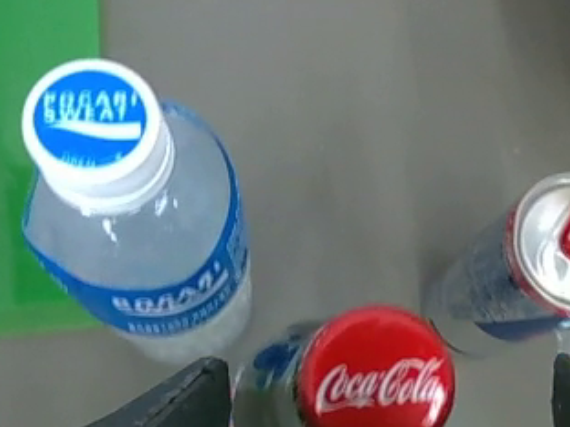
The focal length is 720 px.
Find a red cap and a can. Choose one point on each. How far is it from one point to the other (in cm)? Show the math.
Red cap: at (377, 380), depth ≈ 11.7 cm
Can: at (559, 261), depth ≈ 25.2 cm
Difference in the image plane ≈ 6.7 cm
Depth difference = 25.2 - 11.7 = 13.5 cm
Total distance = sqrt(difference in the image plane^2 + depth difference^2) = sqrt(6.7^2 + 13.5^2) = 15.1 cm
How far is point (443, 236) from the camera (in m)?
0.39
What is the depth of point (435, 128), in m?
0.40
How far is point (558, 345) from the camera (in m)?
0.39
